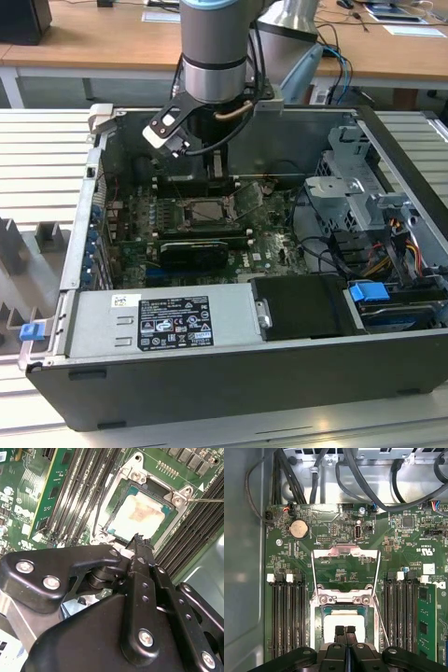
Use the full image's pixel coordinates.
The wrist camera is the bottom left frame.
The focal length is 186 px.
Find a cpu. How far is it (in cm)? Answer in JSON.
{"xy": [139, 513], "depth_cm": 17.9}
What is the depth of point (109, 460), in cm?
15.9
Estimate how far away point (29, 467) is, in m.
0.162
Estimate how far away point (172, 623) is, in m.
0.084
